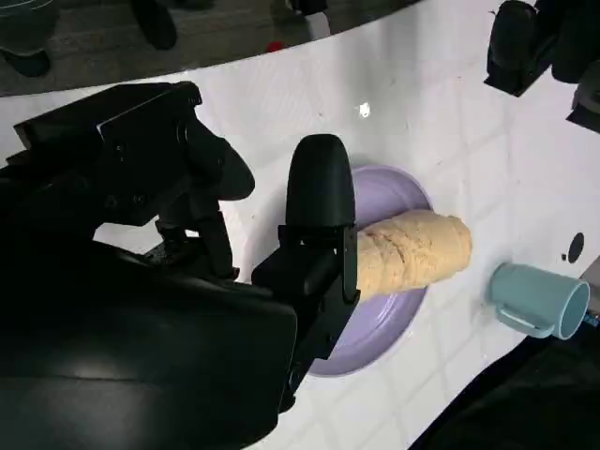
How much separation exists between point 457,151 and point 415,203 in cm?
10.7

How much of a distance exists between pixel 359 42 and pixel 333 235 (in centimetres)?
26.3

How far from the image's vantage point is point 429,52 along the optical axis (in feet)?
1.206

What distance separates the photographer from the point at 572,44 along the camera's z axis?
213mm

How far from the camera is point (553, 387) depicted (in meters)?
0.707

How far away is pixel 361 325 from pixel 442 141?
22.8 cm

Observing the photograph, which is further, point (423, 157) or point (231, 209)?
point (423, 157)

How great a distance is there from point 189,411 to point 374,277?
267 millimetres

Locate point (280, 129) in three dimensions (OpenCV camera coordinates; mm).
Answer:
(-16, -75, 294)

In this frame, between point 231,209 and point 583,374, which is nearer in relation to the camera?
point 231,209

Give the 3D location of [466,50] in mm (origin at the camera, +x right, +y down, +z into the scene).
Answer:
(182, -190, 397)

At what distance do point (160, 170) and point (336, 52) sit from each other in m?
0.265

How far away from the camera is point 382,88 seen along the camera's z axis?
13.68 inches

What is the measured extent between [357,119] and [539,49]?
0.151m

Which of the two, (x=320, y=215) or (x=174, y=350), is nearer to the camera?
(x=174, y=350)

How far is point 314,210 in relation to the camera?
0.122m

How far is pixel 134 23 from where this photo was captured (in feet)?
2.643

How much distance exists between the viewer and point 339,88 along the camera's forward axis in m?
0.319

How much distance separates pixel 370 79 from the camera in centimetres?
33.7

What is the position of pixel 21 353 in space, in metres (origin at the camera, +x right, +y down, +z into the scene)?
(-0.038, 0.018, 0.049)

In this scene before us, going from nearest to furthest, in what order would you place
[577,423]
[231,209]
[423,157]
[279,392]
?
1. [279,392]
2. [231,209]
3. [423,157]
4. [577,423]

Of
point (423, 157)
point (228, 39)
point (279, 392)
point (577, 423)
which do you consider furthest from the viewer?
point (228, 39)

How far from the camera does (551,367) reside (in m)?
0.716
